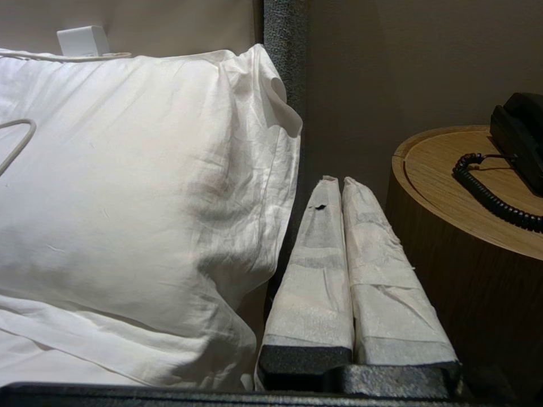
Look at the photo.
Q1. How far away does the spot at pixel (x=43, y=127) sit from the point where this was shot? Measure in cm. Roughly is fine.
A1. 40

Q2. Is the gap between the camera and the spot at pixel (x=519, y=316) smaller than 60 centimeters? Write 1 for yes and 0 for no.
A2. 1

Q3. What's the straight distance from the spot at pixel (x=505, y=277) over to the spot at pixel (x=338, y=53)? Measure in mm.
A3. 513

